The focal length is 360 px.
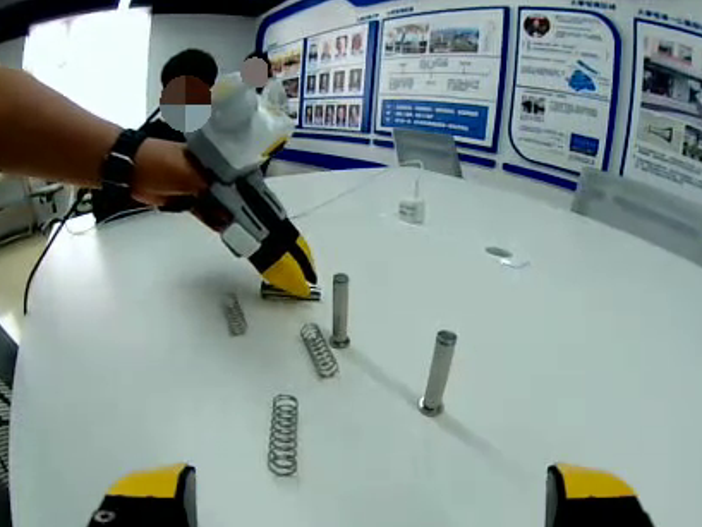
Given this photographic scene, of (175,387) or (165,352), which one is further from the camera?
(165,352)

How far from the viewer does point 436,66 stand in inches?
92.24

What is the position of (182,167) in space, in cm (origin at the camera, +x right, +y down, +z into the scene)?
(-13.8, -8.1, 26.8)

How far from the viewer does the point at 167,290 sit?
0.348m

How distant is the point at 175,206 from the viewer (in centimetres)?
29.6

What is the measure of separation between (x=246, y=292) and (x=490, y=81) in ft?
7.675

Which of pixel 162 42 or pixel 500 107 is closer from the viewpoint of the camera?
pixel 500 107

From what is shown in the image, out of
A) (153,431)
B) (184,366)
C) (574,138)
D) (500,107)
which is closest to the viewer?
(153,431)

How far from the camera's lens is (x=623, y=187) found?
770mm

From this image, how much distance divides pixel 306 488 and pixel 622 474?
193mm

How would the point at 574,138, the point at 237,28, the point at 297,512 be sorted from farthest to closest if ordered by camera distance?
the point at 237,28 > the point at 574,138 > the point at 297,512

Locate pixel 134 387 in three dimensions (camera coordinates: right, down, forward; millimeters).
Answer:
(-156, 83, 213)

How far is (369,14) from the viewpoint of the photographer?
8.774ft

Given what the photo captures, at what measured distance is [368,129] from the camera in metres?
3.057

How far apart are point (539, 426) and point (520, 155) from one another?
2.223 m

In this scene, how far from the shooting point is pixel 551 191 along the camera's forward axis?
6.357 ft

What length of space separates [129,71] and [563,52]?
14.423 feet

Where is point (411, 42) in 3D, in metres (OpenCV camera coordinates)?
(0.439, -1.766, 2.450)

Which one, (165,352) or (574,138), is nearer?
(165,352)

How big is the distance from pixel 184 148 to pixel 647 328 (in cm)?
51.9

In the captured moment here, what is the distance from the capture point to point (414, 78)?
2527 mm

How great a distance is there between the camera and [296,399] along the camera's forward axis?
21.2 centimetres

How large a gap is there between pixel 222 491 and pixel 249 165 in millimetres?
237
